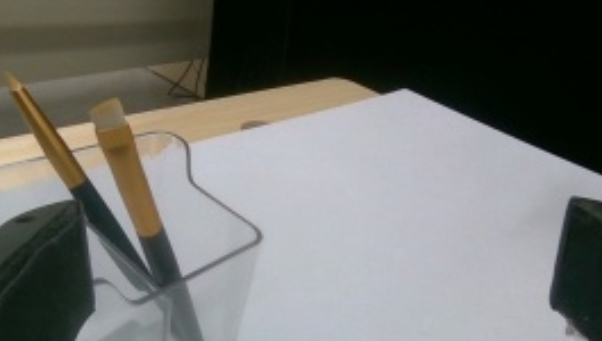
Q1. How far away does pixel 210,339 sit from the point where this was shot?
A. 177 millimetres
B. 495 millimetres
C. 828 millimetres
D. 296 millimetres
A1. A

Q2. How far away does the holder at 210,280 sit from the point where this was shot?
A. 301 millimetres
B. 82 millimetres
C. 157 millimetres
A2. C

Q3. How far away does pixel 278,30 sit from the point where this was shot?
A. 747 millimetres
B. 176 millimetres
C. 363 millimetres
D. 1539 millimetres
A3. D

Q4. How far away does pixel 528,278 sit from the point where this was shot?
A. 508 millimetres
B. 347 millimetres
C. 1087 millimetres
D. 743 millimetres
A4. B

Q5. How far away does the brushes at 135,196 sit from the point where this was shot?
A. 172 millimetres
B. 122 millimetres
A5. B

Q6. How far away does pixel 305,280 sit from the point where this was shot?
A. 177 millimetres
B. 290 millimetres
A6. B

